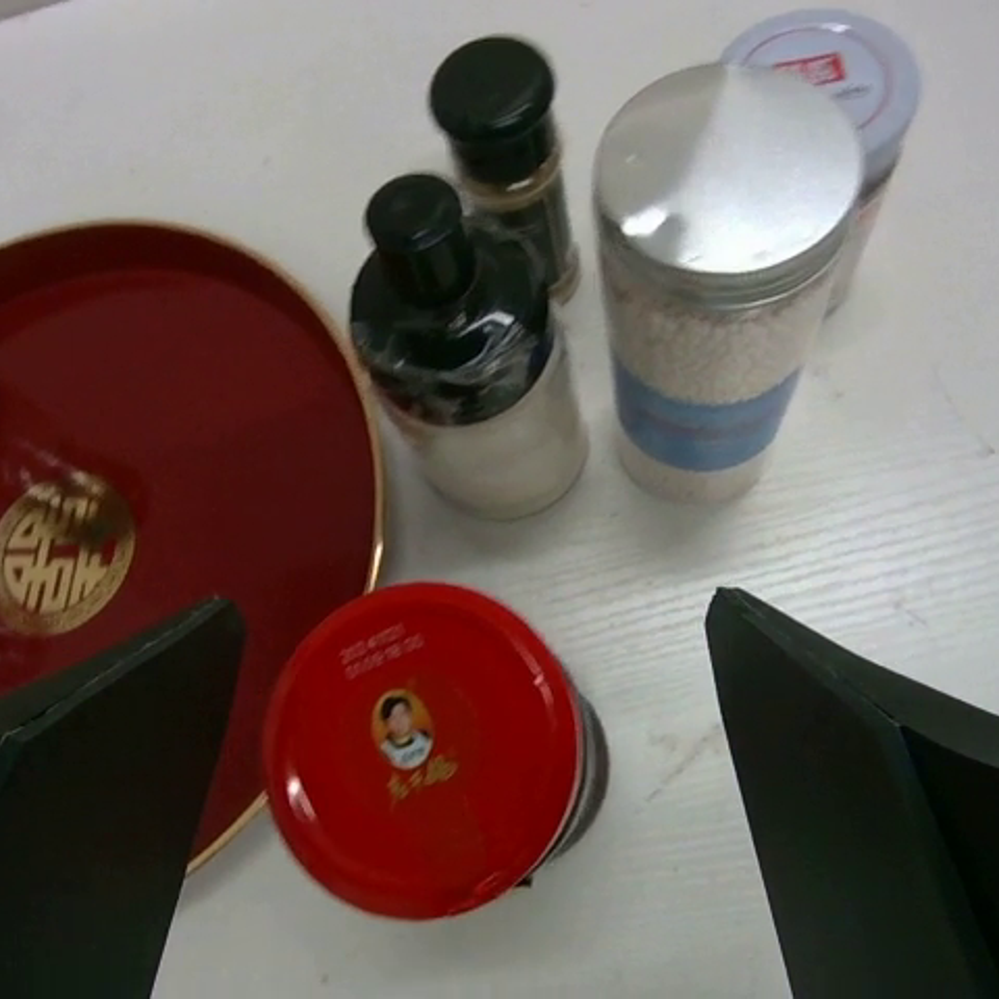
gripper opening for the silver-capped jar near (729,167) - 5 centimeters
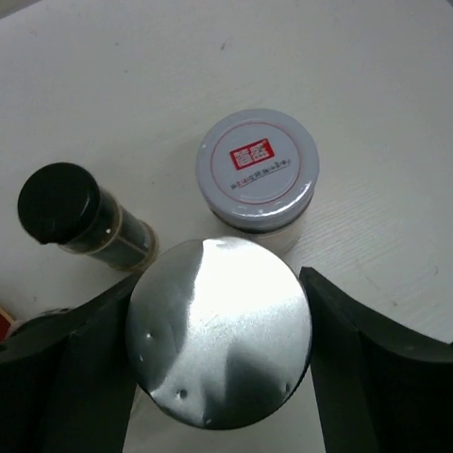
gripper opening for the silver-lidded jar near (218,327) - 5 centimeters
